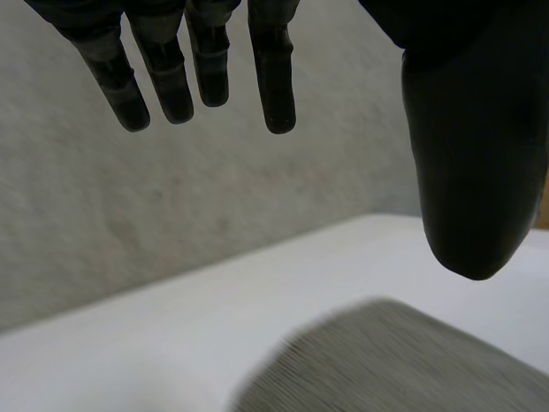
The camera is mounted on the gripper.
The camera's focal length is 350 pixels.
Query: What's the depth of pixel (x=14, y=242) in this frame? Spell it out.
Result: forty-eight centimetres
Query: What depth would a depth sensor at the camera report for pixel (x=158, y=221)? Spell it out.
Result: fifty-nine centimetres
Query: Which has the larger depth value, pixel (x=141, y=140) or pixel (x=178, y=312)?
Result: pixel (x=141, y=140)
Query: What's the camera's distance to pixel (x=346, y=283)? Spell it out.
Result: fifty-two centimetres
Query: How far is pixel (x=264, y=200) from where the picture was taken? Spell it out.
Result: seventy-two centimetres
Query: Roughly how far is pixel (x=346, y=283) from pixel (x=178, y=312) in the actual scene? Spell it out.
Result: twenty-five centimetres
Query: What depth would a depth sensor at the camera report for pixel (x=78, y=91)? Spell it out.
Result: fifty-one centimetres
